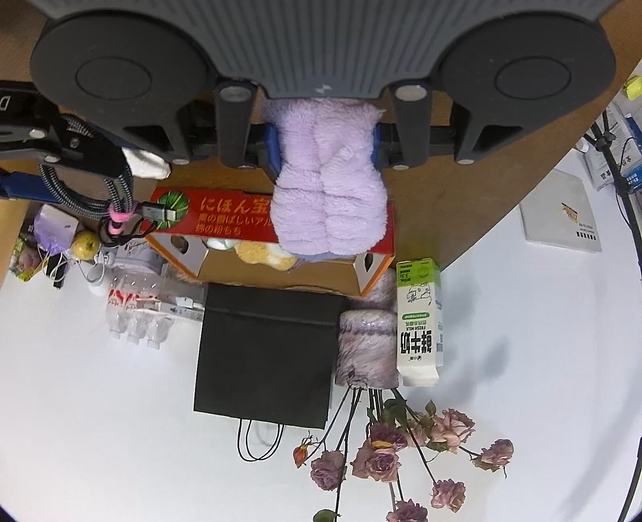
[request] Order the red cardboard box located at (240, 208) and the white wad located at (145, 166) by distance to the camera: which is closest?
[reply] The white wad.
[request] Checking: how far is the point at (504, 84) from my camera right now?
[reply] 4.8 centimetres.
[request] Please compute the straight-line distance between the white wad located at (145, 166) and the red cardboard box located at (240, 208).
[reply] 12.8 centimetres.
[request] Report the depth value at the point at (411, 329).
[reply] 50.4 centimetres.
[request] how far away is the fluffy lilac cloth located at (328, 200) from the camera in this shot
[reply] 13.0 centimetres.
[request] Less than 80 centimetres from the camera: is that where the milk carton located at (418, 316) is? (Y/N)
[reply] Y.
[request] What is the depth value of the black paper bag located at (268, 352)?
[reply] 52.3 centimetres.
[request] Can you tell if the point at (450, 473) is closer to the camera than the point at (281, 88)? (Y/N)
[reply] N.
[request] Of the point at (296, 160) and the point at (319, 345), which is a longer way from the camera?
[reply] The point at (319, 345).
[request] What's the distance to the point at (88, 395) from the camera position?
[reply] 54.7 centimetres.
